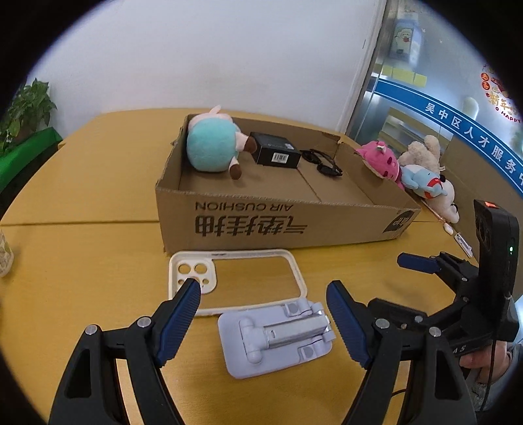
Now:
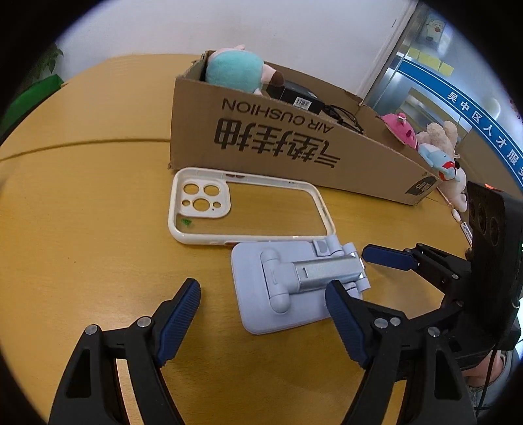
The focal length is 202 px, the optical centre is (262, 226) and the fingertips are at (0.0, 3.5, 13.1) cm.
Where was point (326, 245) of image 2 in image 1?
[296, 306]
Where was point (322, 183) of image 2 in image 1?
[297, 246]
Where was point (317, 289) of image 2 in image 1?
[286, 344]
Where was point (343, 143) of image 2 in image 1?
[306, 213]
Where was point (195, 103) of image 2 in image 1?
[173, 208]
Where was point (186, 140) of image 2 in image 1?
[173, 233]
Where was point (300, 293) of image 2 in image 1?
[270, 348]
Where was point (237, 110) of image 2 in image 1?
[208, 208]
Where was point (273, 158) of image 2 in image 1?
[247, 237]
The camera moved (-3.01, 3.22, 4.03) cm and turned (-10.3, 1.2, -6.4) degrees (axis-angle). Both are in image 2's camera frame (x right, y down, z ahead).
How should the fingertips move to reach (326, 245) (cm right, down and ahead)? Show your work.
In image 1: (296, 306)
Lens distortion: small
With the camera's turn undone = (296, 306) rotated by (10.3, -1.2, 6.4) degrees = (283, 269)
Disparity in x = 283 - 326 = -43 px
Pixels from centre = 283 - 262 = 21 px
Depth = (focal length * move right - pixels from centre * move ahead) / disparity = (202 * (-3.01) - 21 * 4.03) / (-43) = (-608.02 - 84.63) / (-43) = -692.65 / (-43) = 16.1 cm
Right of the camera = (x - centre x) * depth / focal length = (326 - 262) * 16.1 / 202 = 5.1 cm
Down from the camera = (y - centre y) * depth / focal length = (245 - 226) * 16.1 / 202 = 1.5 cm
Offset = (right, down, depth) - fingertips = (5.1, 1.5, 16.1) - (0.0, 3.5, 13.1) = (5.1, -2.0, 3.0) cm
Is that point where the fingertips would close? no
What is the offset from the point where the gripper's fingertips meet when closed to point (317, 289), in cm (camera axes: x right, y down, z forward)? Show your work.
In image 1: (286, 344)
Lens distortion: large, but it mostly cancels out here
With the camera's turn undone = (286, 344) rotated by (10.3, -1.2, 6.4) degrees = (270, 301)
Disparity in x = 270 - 317 = -47 px
Pixels from centre = 270 - 262 = 8 px
Depth = (focal length * move right - pixels from centre * move ahead) / disparity = (202 * (-3.01) - 8 * 4.03) / (-47) = (-608.02 - 32.24) / (-47) = -640.26 / (-47) = 13.6 cm
Right of the camera ≈ 3.9 cm
Down from the camera ≈ 4.5 cm
Offset = (right, down, depth) - fingertips = (3.9, 4.5, 13.6) - (0.0, 3.5, 13.1) = (3.9, 1.0, 0.5) cm
Is that point where the fingertips would close? maybe
